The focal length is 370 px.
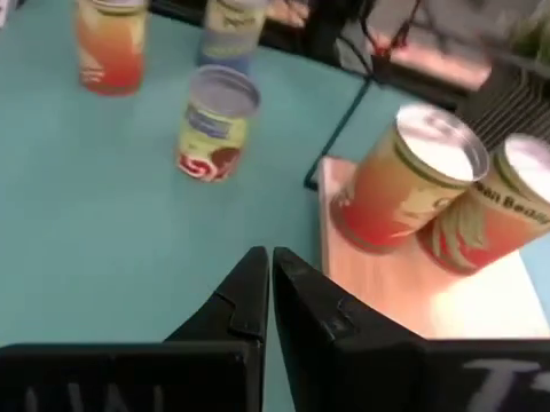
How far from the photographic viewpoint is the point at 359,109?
1.660 feet

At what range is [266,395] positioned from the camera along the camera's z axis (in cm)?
25.8

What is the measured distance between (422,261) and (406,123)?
129 millimetres

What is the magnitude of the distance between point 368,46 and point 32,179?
457mm

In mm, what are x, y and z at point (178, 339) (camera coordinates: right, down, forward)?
(-15, 21, 59)

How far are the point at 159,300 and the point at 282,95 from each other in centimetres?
30.1

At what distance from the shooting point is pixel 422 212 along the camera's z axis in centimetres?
26.6

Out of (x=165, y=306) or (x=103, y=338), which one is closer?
(x=103, y=338)

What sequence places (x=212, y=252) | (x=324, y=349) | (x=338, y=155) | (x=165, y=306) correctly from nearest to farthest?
(x=324, y=349) < (x=165, y=306) < (x=212, y=252) < (x=338, y=155)

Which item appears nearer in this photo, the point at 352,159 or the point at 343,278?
the point at 343,278

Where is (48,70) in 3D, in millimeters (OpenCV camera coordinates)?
(-231, -139, 360)

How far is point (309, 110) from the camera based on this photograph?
1.537ft

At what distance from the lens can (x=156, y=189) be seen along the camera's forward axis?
32.4 centimetres

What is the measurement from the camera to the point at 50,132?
12.56 inches

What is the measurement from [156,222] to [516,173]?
26.4cm

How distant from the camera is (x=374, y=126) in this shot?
494 mm

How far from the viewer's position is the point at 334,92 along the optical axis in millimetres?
510

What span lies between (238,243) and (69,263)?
13.4 cm

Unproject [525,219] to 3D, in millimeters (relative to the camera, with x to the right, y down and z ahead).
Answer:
(169, 9, 267)

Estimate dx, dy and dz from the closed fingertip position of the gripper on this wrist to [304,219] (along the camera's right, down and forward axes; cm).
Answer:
(2.6, -0.5, 25.5)

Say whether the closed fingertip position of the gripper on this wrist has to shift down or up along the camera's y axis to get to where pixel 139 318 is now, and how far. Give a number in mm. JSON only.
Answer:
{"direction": "down", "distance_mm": 62}

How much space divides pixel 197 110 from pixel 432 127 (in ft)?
0.566

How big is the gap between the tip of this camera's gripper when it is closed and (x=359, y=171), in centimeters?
19.1

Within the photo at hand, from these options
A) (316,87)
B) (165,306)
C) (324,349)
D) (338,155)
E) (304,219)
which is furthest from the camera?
(316,87)

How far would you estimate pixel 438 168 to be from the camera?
9.49 inches

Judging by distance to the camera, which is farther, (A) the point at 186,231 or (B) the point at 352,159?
(B) the point at 352,159

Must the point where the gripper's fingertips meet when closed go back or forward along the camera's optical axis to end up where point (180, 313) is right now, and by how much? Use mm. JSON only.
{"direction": "forward", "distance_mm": 160}
